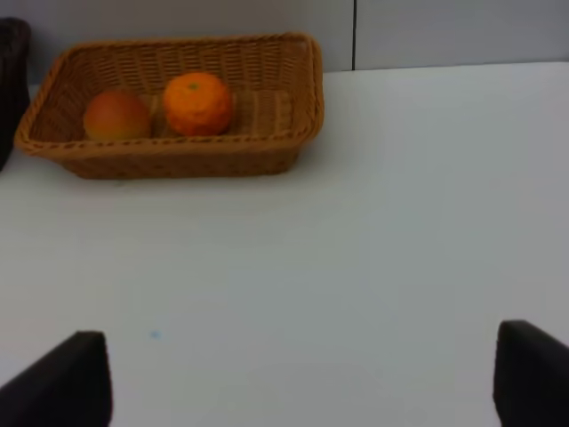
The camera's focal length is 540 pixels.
**Question:** Distance from the jaw tips to the tan basket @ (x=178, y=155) along the approach axis? Tell me briefly.
**Answer:** Roughly 40.0 cm.

**Question:** Figure out whether the tan basket lies left or right of the hand. Tell me briefly.
**Answer:** Left for the tan basket.

